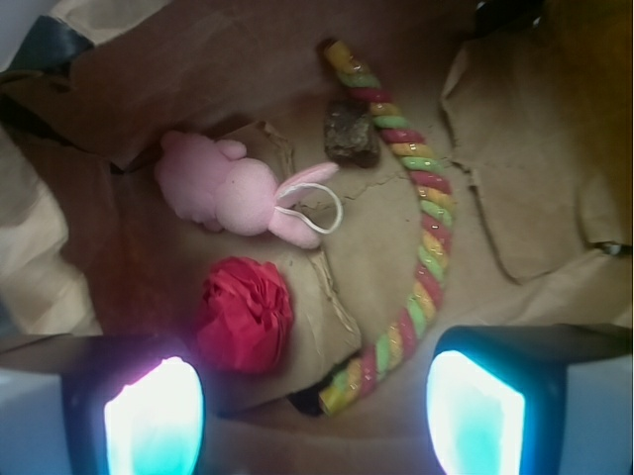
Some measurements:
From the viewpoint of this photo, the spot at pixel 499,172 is 8 in away.
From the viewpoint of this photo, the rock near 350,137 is 7 in away.
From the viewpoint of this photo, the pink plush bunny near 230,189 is 6 in away.
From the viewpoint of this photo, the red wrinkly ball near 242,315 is 6 in away.
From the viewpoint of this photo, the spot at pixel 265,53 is 7 in away.
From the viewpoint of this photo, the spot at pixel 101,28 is 4 in away.
